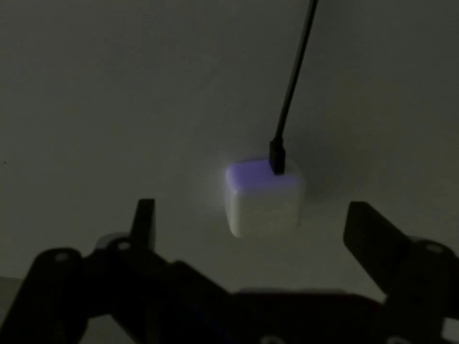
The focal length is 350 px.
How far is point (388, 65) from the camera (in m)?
0.195
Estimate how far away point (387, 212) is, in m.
0.266
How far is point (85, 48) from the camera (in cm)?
17.8
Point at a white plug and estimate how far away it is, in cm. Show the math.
Pixel: (265, 195)
Edges: (225, 199), (303, 197)
Span in pixels = sqrt((303 - 225)^2 + (199 - 197)^2) = 78 px
True span: about 4.8 cm
Depth = focal length * true span / span in pixels = 350 * 4.8 / 78 = 21.5 cm
